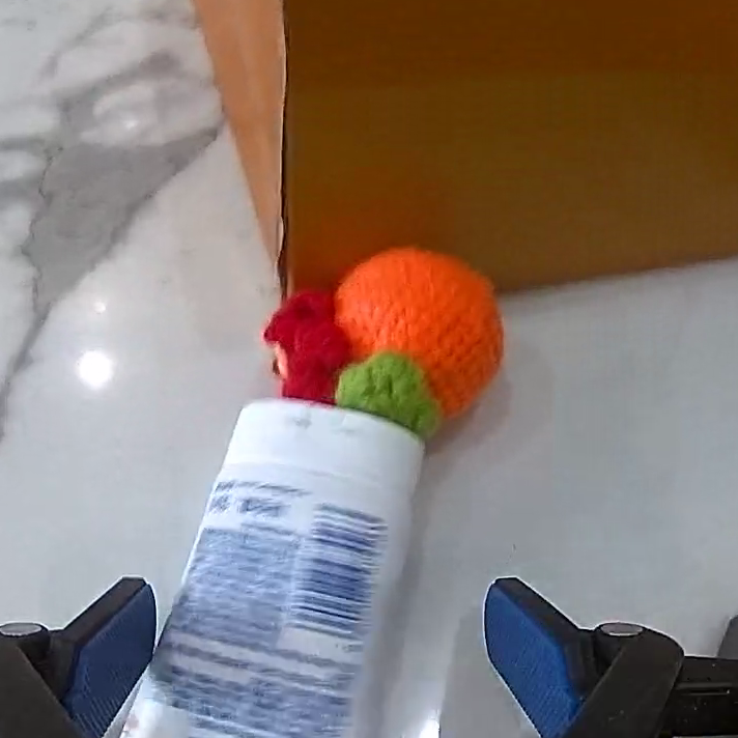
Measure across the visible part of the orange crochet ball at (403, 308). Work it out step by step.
True size ≈ 4.0 cm
Edge pixels: (349, 273), (497, 368)
Size in pixels = √((497 - 349)² + (368 - 273)²) = 176 px
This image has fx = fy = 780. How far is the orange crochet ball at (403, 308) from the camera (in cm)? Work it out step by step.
Distance from the camera = focal length × true size / size in pixels = 780 × 4.0 / 176 = 17.7 cm
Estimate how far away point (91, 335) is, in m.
0.20
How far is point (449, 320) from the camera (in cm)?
16.4
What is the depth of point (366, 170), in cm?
15.9
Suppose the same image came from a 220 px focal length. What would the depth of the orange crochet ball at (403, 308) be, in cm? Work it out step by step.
Distance from the camera = focal length × true size / size in pixels = 220 × 4.0 / 176 = 5.0 cm
